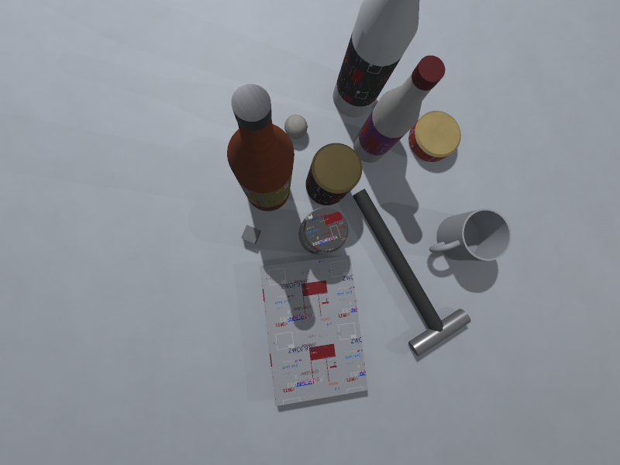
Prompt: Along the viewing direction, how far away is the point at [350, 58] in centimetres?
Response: ~42.6cm

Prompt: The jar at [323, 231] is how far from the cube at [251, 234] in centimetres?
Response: ~13.1cm

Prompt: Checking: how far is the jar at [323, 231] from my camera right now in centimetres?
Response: ~43.6cm

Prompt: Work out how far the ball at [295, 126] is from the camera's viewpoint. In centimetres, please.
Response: ~50.4cm

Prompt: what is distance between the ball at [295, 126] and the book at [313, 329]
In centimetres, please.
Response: ~33.6cm

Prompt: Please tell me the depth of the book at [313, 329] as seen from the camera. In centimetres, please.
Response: ~49.4cm

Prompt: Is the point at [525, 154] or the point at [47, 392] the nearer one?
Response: The point at [47, 392]

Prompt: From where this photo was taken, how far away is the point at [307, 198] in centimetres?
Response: ~53.5cm

